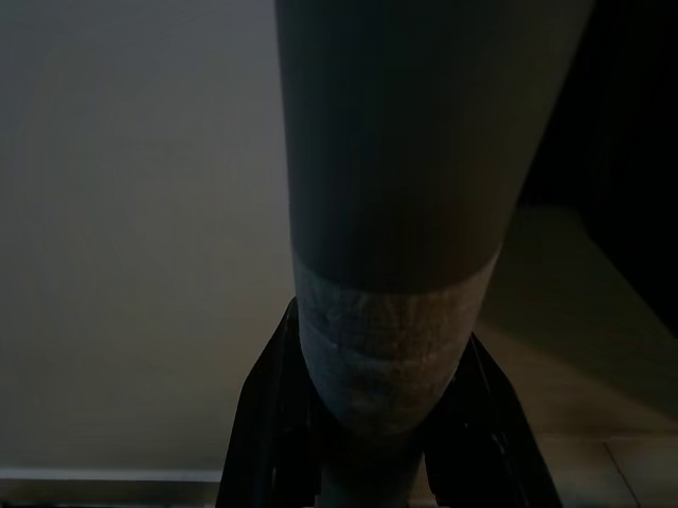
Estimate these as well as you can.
Would pixel (170, 140) be more than 60 cm from the camera in this shot? (yes/no)
no
Along the viewing direction, how far away is pixel (593, 421) (cm)?
89.8 cm
What distance separates pixel (431, 393) from the camera (cm)?
6.5 cm
Could you estimate how far pixel (200, 155) is from the camera (cm)?
42.0 cm
Distance of pixel (445, 108) relative to pixel (431, 393) (cm)?
4.1 cm
